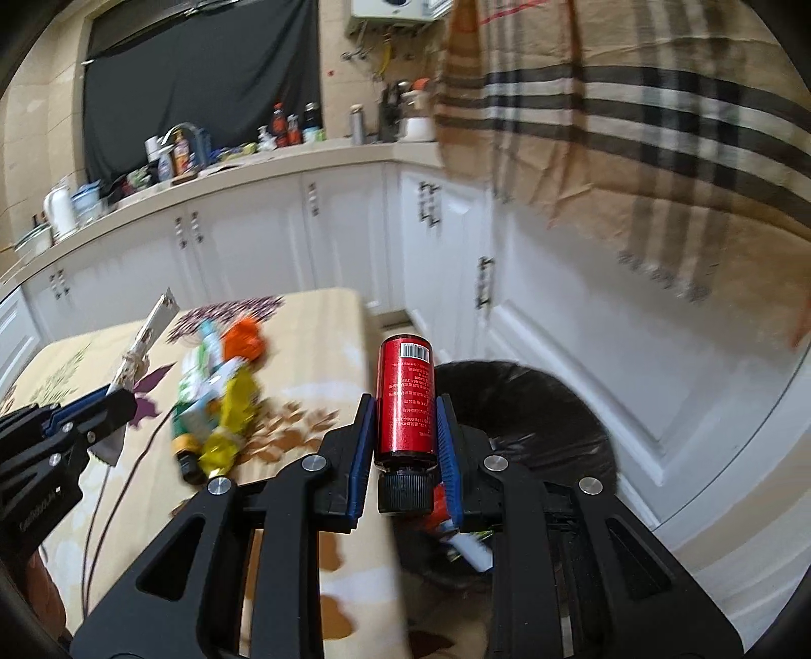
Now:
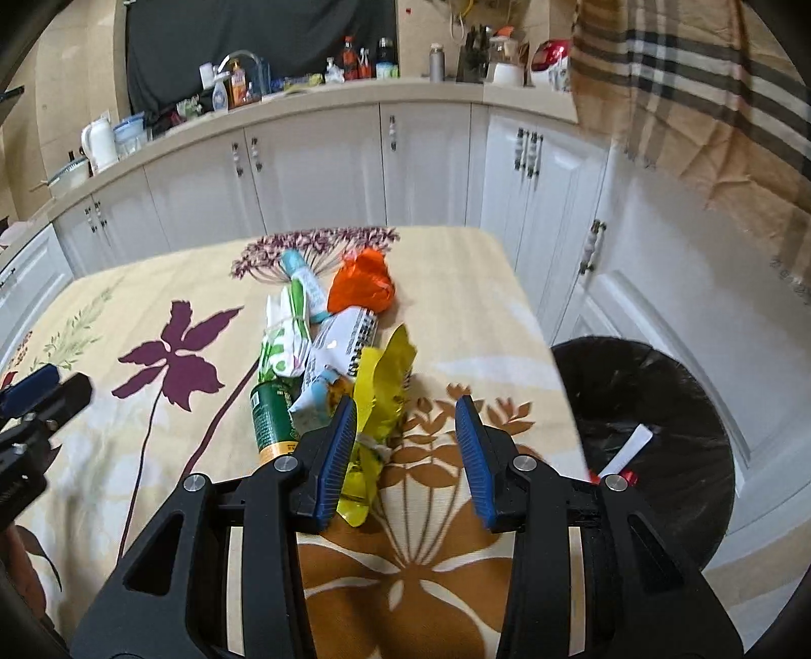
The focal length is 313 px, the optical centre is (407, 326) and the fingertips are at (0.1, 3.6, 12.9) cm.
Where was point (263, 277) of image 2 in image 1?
[188, 341]
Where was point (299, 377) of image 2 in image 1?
[197, 401]
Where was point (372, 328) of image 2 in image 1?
[244, 369]
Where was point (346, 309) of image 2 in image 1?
[232, 358]
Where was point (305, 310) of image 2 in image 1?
[208, 361]
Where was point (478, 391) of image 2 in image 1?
[305, 405]
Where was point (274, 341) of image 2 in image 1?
[184, 382]
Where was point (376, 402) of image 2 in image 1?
[231, 411]
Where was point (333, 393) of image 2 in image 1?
[210, 406]
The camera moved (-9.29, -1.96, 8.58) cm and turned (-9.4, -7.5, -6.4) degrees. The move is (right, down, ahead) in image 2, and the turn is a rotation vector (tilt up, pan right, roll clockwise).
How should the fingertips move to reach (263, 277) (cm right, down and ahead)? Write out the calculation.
In image 1: (188, 341)
Lens distortion: too large to triangulate
Depth by eye ≈ 26.0 cm
Right of the camera ≈ -13.1 cm
Down from the camera ≈ -4.4 cm
Offset = (right, down, depth) - fingertips = (-13.1, -4.4, 26.0) - (0.1, 3.6, 12.9) = (-13.2, -8.0, 13.1) cm
Is that point where the fingertips would close? no
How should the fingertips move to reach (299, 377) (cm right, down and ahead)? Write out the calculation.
In image 1: (197, 401)
Lens distortion: too large to triangulate
Depth by eye ≈ 15.3 cm
Right of the camera ≈ -5.5 cm
Down from the camera ≈ 2.6 cm
Offset = (right, down, depth) - fingertips = (-5.5, 2.6, 15.3) - (0.1, 3.6, 12.9) = (-5.6, -1.0, 2.4) cm
Is that point where the fingertips would close? no
